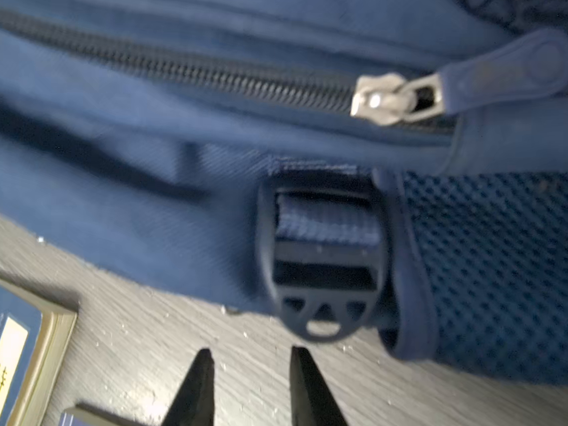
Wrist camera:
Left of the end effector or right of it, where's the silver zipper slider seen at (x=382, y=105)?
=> Right.
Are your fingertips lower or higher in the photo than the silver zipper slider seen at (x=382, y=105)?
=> Lower.
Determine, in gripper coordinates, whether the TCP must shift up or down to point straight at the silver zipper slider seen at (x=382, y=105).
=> Up.
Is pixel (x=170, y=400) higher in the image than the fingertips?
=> No.
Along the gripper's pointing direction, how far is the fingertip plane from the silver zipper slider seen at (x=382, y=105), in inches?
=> About 0.4 inches.
